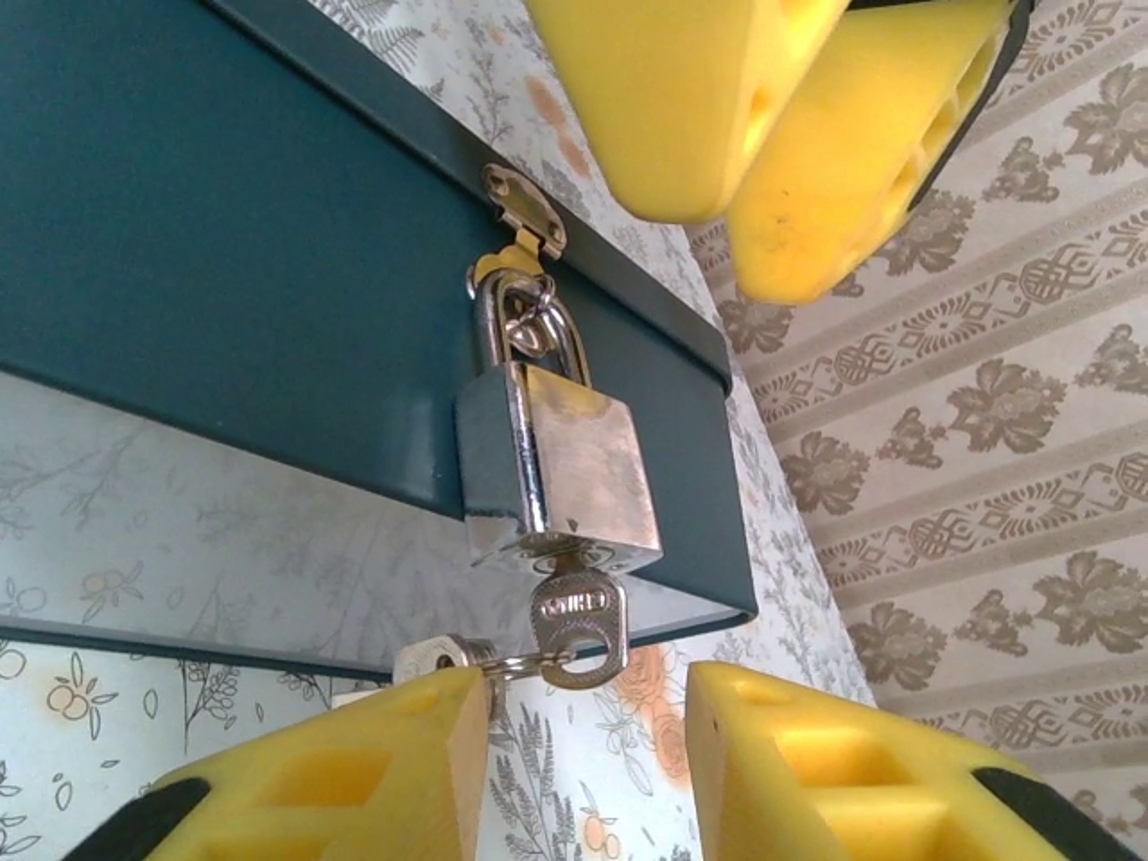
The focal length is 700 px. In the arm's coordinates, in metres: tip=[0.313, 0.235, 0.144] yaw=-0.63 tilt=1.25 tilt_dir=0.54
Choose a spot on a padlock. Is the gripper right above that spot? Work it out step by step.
Padlock: at (556, 485)
Spot straight below the gripper: (561, 703)
Error right in the picture ~ -0.014 m
Error up in the picture ~ 0.023 m
Picture right, in the arm's axes = (cos(yaw), sin(yaw)) = (cos(-0.63), sin(-0.63)) = (0.808, -0.589)
Picture up, in the arm's axes = (-sin(yaw), cos(yaw)) = (0.589, 0.808)
Move = error right * picture right + error up * picture up = -0.014 * (0.808, -0.589) + 0.023 * (0.589, 0.808) = (0.002, 0.027) m
Target = tip + move = (0.313, 0.235) + (0.002, 0.027) = (0.315, 0.262) m
Distance to move = sqrt(0.002**2 + 0.027**2) = 0.027 m
Lined up (within 0.02 m)? 0.027 >= 0.02, so no
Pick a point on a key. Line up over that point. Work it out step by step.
Key: at (580, 601)
Spot straight below the gripper: (561, 703)
Error right in the picture ~ -0.002 m
Error up in the picture ~ 0.012 m
Picture right, in the arm's axes = (cos(yaw), sin(yaw)) = (cos(-0.63), sin(-0.63)) = (0.808, -0.589)
Picture up, in the arm's axes = (-sin(yaw), cos(yaw)) = (0.589, 0.808)
Move = error right * picture right + error up * picture up = -0.002 * (0.808, -0.589) + 0.012 * (0.589, 0.808) = (0.005, 0.011) m
Target = tip + move = (0.313, 0.235) + (0.005, 0.011) = (0.318, 0.246) m
Distance to move = sqrt(0.005**2 + 0.011**2) = 0.012 m
Lined up before moving (within 0.02 m)? 0.012 < 0.02, so yes
